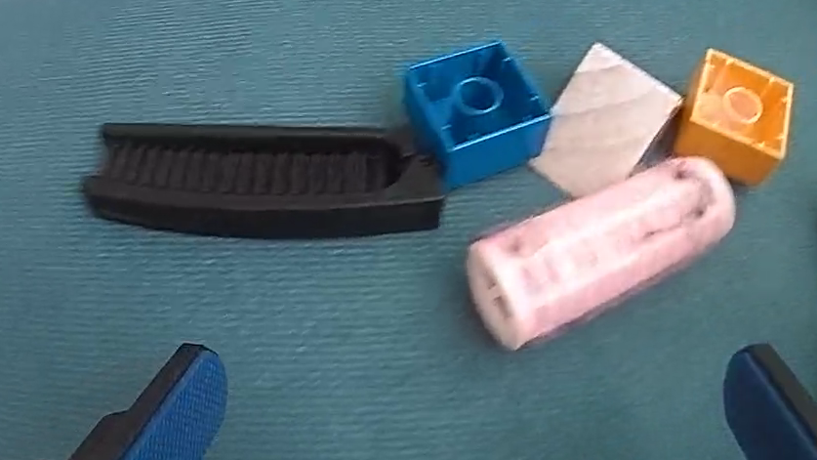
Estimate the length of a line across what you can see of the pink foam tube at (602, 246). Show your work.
Actual size ≈ 2.6 cm
Edge pixels: (581, 199), (625, 297)
Size in the image = sqrt((625 - 581)^2 + (297 - 199)^2) = 107 px
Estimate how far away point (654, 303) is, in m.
0.16
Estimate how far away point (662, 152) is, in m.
0.19
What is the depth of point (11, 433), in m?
0.11
